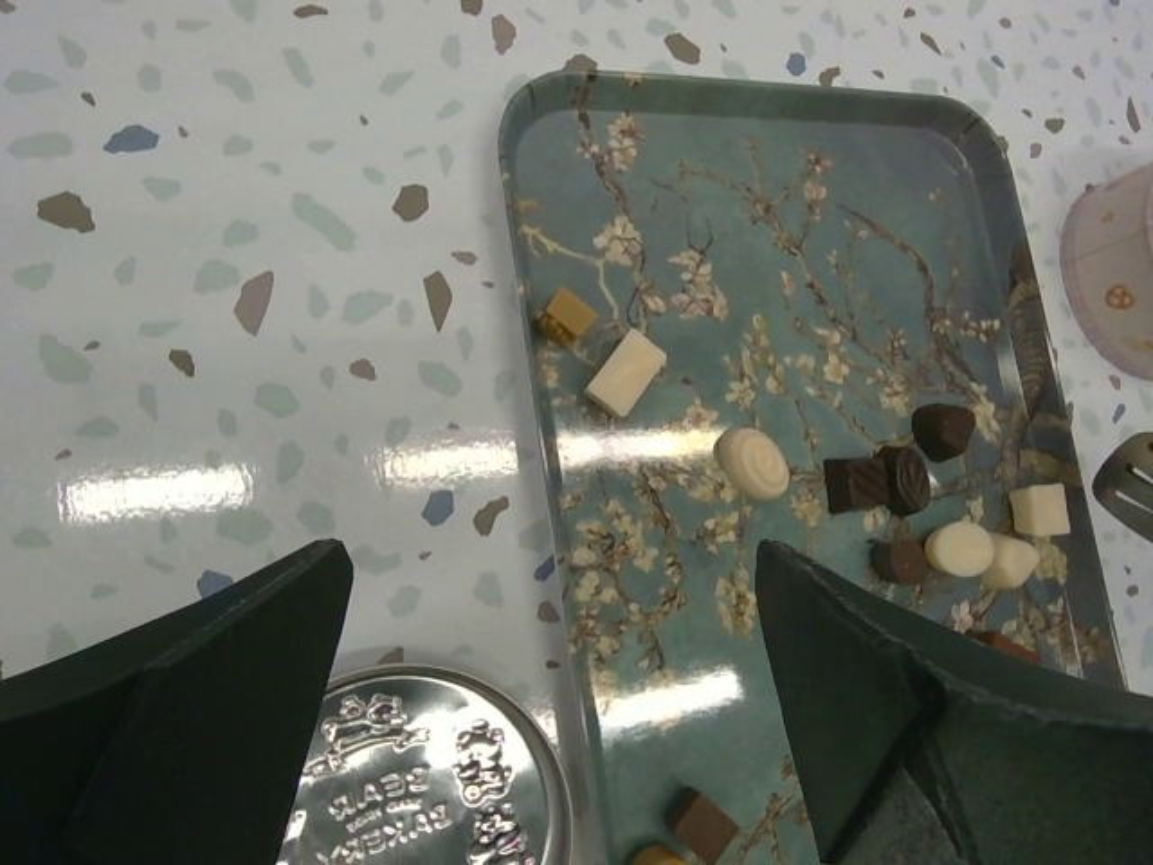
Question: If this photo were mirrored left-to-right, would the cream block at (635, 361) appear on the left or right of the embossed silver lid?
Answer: Left

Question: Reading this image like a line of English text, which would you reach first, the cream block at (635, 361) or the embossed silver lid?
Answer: The embossed silver lid

